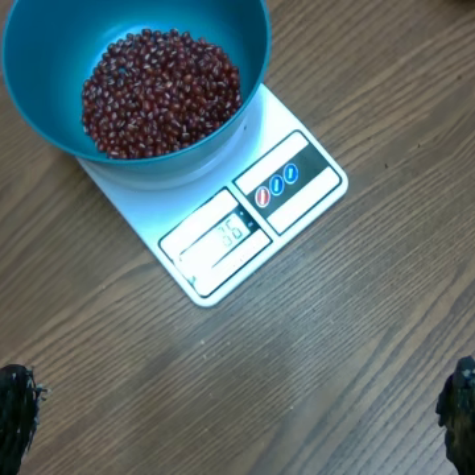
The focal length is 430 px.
**Does the white scale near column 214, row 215 appear on the left or right relative to the tool tip?**
left

**Where's the blue bowl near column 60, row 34 relative to the claw, left or right?**
left

**What's the approach-axis offset to the white scale from the fingertips? (in metres) Leave out the unit.**
0.229

**Determine the axial distance between the fingertips and the blue bowl. (in metres) Leave out the unit.**
0.267

